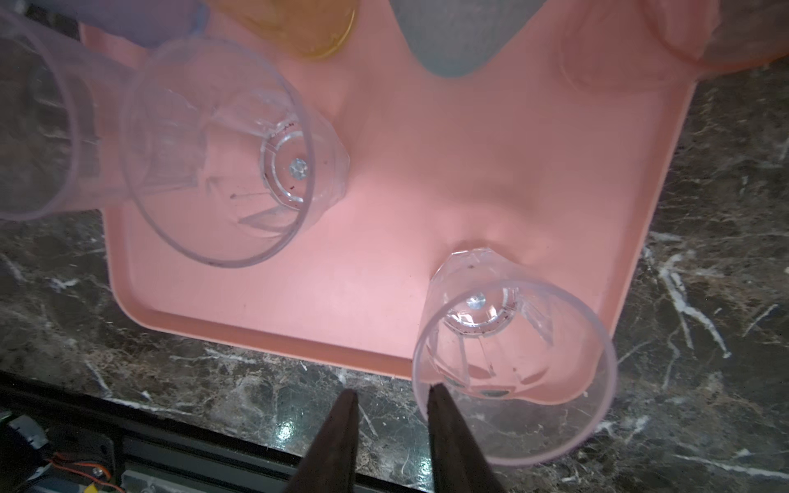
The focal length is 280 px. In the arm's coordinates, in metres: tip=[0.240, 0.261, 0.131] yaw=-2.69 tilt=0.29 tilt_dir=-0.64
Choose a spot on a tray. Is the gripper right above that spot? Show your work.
Tray: at (513, 163)
Spot straight below the gripper: (412, 283)
Error right in the image ≈ 0.065 m
Error up in the image ≈ 0.080 m
Image right, in the arm's axes = (cos(yaw), sin(yaw)) = (cos(-2.69), sin(-2.69)) = (-0.900, -0.436)
Image up, in the arm's axes = (-sin(yaw), cos(yaw)) = (0.436, -0.900)
Move = error right · image right + error up · image up = 0.065 · (-0.900, -0.436) + 0.080 · (0.436, -0.900) = (-0.024, -0.100) m
New position = tip + move = (0.240, 0.261) + (-0.024, -0.100) = (0.216, 0.161) m
Length of the move = √((-0.024)² + (-0.100)²) = 0.103 m
Lined up (within 0.02 m)? 0.103 ≥ 0.02, so no
